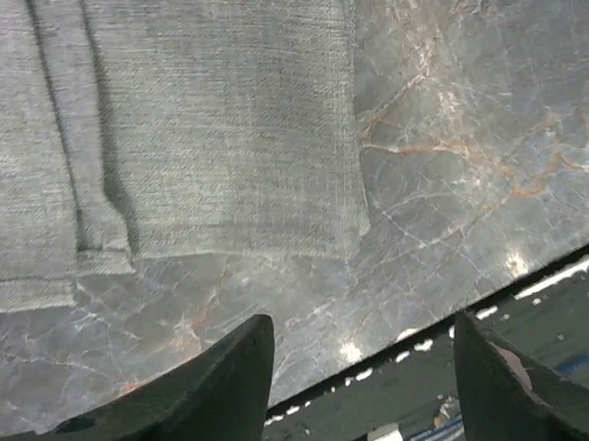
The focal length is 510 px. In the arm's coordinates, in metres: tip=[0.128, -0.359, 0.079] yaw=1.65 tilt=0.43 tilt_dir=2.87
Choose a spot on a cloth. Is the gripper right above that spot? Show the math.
Cloth: at (109, 124)
Spot straight below the gripper: (336, 232)
Error right in the picture ~ -0.079 m
Error up in the picture ~ 0.047 m
Picture right, in the arm's axes = (cos(yaw), sin(yaw)) = (cos(1.65), sin(1.65)) = (-0.079, 0.997)
Picture up, in the arm's axes = (-sin(yaw), cos(yaw)) = (-0.997, -0.079)
Move = error right * picture right + error up * picture up = -0.079 * (-0.079, 0.997) + 0.047 * (-0.997, -0.079) = (-0.041, -0.082) m
Goal = tip + move = (0.128, -0.359) + (-0.041, -0.082) = (0.087, -0.441) m
Length of the move = sqrt((-0.041)**2 + (-0.082)**2) = 0.092 m
Lined up (within 0.02 m)? 0.092 >= 0.02, so no
